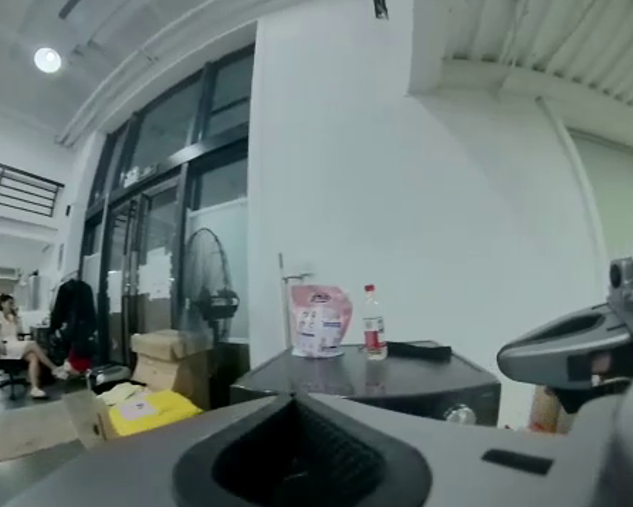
est. distance the surface at (x=389, y=338) to the surface at (x=144, y=281) = 2.34 meters
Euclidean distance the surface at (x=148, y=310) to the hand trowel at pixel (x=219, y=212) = no hand trowel visible
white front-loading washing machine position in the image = not found
more distant of the surface at (x=391, y=254) / the surface at (x=175, y=131) = the surface at (x=175, y=131)
